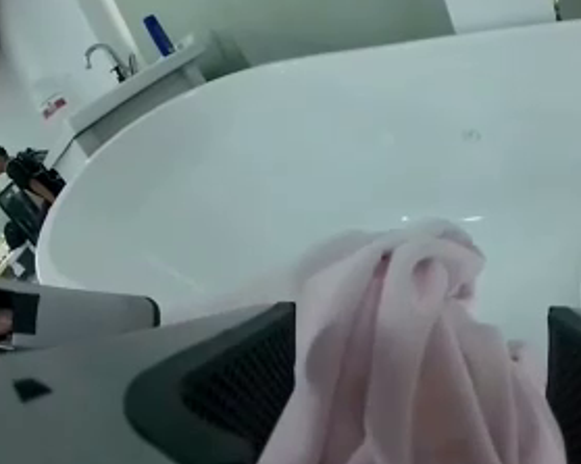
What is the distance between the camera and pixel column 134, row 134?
80.5 cm
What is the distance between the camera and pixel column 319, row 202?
88.4 cm
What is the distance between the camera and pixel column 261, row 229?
93.1 cm
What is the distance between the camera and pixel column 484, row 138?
53.7 cm
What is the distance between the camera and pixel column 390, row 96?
62.5 cm
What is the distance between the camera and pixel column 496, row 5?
38.7 cm
